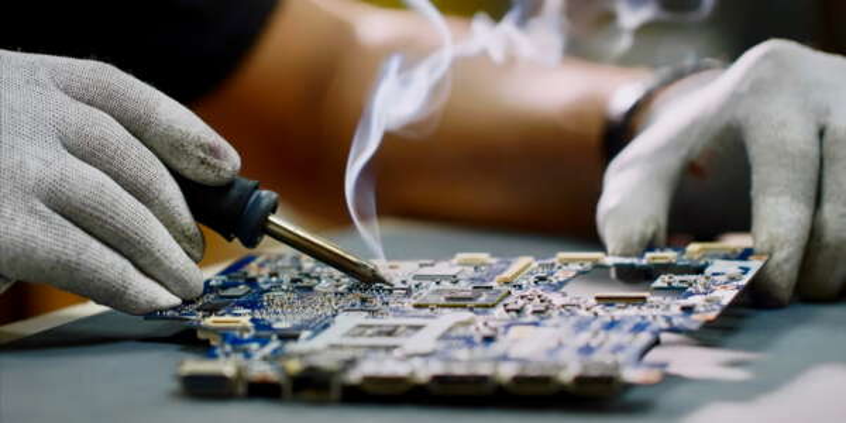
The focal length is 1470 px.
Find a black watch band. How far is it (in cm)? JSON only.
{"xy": [640, 97], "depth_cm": 63.4}
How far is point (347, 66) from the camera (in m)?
0.776
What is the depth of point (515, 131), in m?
0.712
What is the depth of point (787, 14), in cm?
88.1
